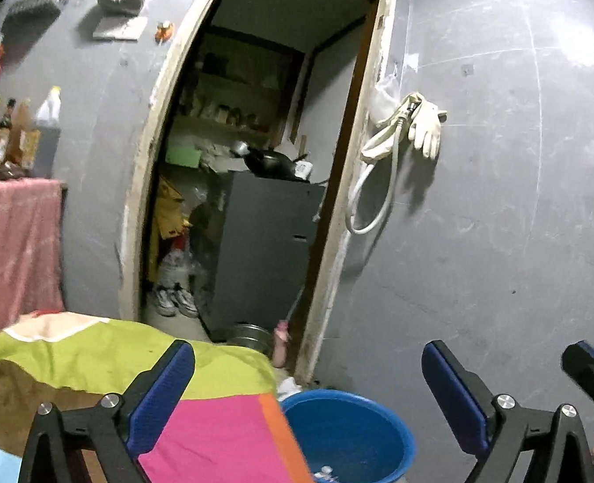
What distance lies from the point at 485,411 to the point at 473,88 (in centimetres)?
94.6

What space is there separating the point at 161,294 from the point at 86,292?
0.873m

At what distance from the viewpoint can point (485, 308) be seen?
55.9 centimetres

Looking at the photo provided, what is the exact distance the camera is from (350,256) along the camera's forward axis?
102.0 centimetres

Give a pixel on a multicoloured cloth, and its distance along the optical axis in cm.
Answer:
(216, 444), 22.6 cm

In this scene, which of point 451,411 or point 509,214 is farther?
point 509,214

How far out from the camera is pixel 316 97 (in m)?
1.711

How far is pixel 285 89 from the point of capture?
1982 mm

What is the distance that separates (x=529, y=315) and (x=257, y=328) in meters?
1.111

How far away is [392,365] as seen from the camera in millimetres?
806

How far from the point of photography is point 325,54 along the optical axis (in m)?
1.675

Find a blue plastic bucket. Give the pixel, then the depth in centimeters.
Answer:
(370,427), 46.1 centimeters

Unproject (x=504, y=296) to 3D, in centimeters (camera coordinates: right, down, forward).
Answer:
(51.5, 12.3, 51.5)

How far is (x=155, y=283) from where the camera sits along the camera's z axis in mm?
1558

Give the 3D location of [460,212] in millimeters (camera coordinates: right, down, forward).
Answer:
(469, -93, 673)

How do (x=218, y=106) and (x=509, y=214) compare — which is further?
(x=218, y=106)

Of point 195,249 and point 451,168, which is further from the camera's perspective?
point 195,249

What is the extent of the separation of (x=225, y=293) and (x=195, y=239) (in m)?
0.602

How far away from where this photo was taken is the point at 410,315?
78.6 cm
